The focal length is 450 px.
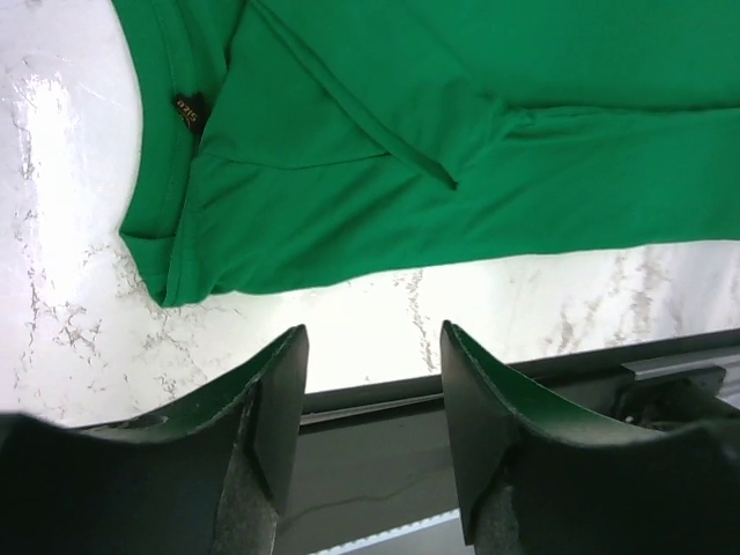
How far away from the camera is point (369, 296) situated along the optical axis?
0.997ft

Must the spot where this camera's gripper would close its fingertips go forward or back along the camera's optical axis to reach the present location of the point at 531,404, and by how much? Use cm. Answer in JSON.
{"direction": "back", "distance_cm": 6.7}

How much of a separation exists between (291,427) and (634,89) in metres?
0.356

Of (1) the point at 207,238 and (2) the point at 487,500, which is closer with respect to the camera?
(2) the point at 487,500

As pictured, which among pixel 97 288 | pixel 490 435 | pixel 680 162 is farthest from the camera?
pixel 680 162

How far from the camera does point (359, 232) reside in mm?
272

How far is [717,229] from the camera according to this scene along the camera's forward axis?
1.482ft

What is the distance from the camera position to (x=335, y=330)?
30.2 cm

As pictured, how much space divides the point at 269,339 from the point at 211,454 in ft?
0.740

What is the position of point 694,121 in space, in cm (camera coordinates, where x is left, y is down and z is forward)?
(-27.0, -13.4, 38.1)

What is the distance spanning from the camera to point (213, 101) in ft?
0.714

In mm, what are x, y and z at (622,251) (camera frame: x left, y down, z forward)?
(-220, -25, 403)

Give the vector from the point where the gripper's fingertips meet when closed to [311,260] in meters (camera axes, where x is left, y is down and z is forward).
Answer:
(0.037, -0.029, 0.118)

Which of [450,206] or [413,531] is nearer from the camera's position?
[450,206]

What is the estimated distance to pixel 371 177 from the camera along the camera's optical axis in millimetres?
263

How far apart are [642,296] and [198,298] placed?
409 mm

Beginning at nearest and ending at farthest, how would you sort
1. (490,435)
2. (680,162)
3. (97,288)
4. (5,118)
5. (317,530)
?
1. (490,435)
2. (5,118)
3. (97,288)
4. (317,530)
5. (680,162)

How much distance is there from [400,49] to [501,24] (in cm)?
7.2

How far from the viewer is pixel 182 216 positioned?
0.727 ft

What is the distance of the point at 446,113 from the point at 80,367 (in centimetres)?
24.6

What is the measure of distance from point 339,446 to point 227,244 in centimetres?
18.2

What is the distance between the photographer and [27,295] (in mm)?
218

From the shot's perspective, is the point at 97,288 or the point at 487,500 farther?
the point at 97,288

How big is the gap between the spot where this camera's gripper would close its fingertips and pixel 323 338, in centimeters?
15.6

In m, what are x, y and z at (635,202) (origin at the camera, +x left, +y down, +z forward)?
(-0.218, -0.064, 0.379)

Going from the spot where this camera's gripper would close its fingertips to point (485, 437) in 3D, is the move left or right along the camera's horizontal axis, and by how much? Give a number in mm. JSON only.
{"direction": "right", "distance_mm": 22}

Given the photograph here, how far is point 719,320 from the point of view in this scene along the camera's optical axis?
0.527 metres
